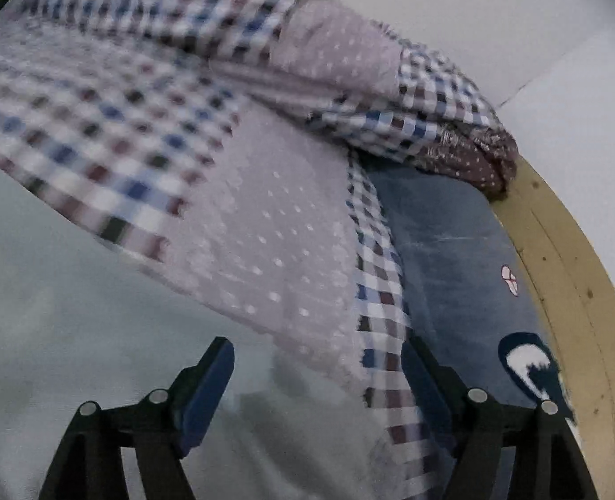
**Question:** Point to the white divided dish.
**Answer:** This image doesn't seem to have a white divided dish in it.

**Question:** Estimate the camera's range to the quilt located at (262, 235). Use mm. A rough figure will do.
**Answer:** It's roughly 312mm from the lens.

**Question:** How far does the point at (238, 257) lie from the point of view of this shot in mm? A rough figure will do.
**Answer:** Around 274mm.

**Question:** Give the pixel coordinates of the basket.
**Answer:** This photo doesn't show any basket.

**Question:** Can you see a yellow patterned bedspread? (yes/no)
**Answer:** no

**Question:** What's the z-distance of the point at (287, 491) from the camera in mm? A rough figure will do.
**Answer:** Somewhere near 161mm.

